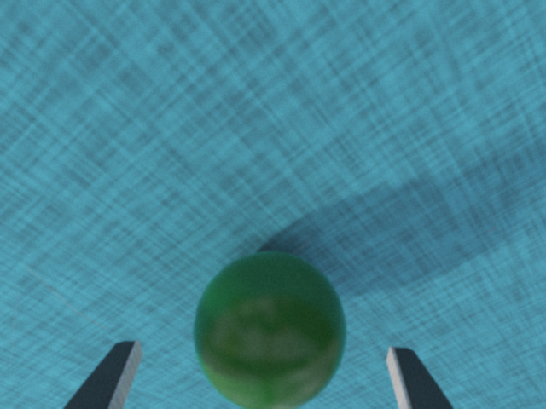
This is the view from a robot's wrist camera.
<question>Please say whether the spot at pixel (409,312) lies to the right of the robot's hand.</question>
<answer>Yes.</answer>
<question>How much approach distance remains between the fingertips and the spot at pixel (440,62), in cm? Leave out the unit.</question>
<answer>3.6</answer>
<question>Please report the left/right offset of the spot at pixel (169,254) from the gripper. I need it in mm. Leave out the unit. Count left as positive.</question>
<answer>36</answer>
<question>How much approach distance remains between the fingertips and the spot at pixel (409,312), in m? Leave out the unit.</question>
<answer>0.041</answer>
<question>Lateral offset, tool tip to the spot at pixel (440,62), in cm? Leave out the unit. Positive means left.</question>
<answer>-4.9</answer>
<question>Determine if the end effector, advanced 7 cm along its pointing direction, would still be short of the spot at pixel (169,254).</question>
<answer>No.</answer>
